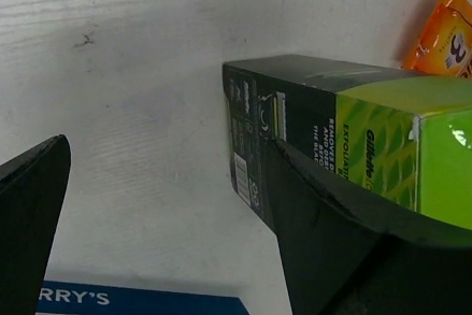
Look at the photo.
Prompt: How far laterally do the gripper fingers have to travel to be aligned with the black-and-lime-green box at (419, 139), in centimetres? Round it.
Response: 8 cm to the right.

